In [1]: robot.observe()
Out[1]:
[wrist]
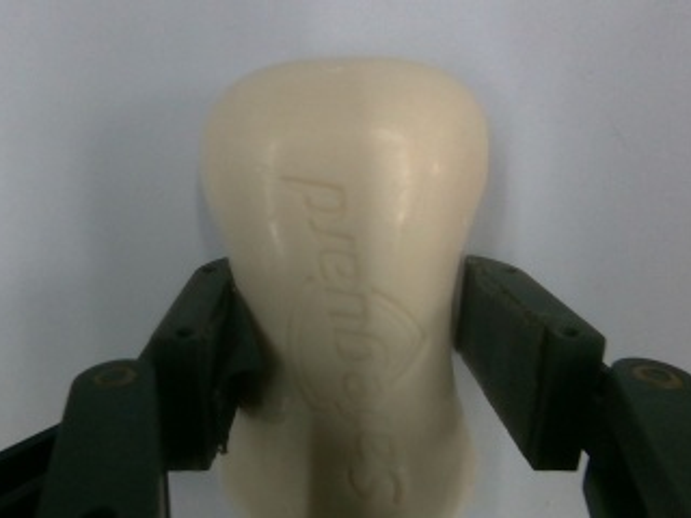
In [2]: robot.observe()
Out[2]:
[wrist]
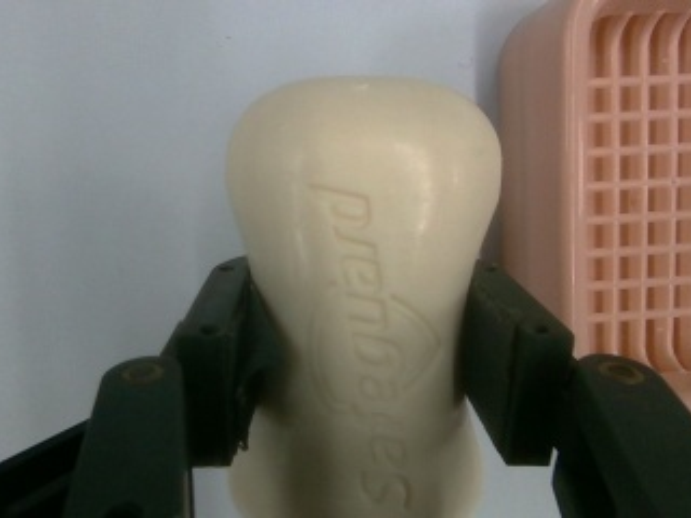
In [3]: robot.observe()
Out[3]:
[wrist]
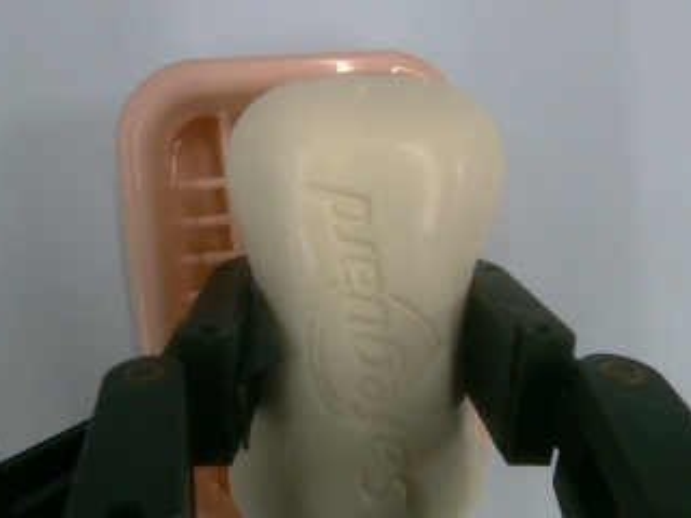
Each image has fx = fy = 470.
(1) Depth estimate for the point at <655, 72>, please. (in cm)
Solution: approx. 16.8 cm
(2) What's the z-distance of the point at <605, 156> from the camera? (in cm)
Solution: approx. 16.7 cm
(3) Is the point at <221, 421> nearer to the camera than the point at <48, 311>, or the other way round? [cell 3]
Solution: the point at <221, 421>
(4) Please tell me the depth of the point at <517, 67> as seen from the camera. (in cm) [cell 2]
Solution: approx. 14.0 cm
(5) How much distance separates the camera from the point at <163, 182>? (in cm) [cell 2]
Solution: approx. 14.0 cm
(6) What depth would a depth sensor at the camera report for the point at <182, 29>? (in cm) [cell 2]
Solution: approx. 13.5 cm
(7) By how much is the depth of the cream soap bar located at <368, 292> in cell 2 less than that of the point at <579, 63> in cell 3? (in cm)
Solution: 8.1 cm
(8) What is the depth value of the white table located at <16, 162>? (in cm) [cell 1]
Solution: approx. 11.1 cm
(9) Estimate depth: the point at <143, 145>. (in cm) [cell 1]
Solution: approx. 11.3 cm
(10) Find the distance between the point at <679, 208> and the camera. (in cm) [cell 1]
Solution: approx. 12.4 cm
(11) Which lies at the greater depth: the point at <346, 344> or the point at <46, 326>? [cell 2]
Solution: the point at <46, 326>
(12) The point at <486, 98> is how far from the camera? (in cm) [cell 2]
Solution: approx. 15.3 cm
